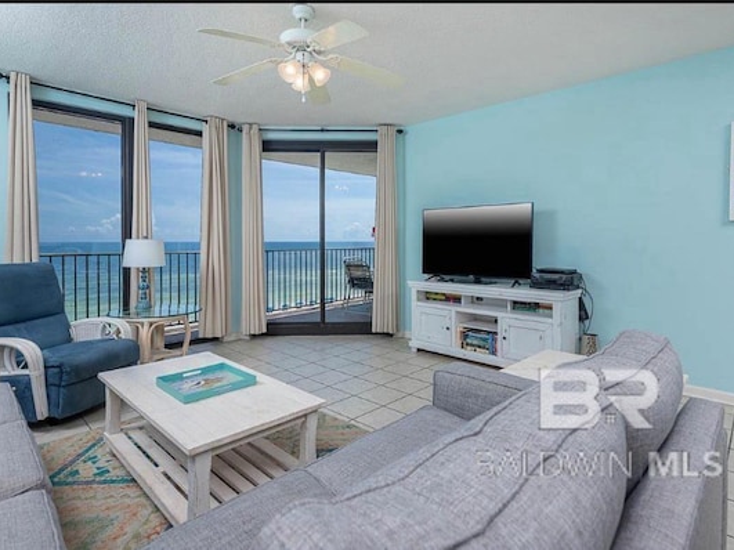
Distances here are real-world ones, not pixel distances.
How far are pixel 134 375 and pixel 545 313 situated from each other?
9.66 feet

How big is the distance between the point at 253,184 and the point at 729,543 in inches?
182

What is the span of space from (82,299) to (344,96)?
4.57 metres

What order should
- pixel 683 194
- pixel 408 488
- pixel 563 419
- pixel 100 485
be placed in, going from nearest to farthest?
pixel 408 488 < pixel 563 419 < pixel 100 485 < pixel 683 194

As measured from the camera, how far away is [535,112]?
3.80 m

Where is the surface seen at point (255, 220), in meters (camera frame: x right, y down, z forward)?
(-1.25, -0.61, 4.81)

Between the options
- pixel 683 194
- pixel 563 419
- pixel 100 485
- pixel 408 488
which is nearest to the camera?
pixel 408 488

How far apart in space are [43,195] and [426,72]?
12.9 ft

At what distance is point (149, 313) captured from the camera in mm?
3520

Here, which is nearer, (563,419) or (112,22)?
(563,419)

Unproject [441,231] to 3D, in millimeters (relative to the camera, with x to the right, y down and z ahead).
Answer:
(749, -435, 4247)

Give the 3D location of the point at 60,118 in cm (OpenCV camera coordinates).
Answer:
(-279, -143, 392)

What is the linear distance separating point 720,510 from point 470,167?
12.3ft

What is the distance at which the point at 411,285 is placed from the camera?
14.2 feet

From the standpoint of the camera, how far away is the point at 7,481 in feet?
4.02

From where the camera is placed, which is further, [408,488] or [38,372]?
[38,372]

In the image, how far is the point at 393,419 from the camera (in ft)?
8.73

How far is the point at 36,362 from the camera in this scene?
96.3 inches

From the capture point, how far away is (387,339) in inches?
192

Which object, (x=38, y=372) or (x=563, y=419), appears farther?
(x=38, y=372)

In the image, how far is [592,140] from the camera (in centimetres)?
347

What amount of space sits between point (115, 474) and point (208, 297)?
2.69m

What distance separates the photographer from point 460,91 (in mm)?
3712
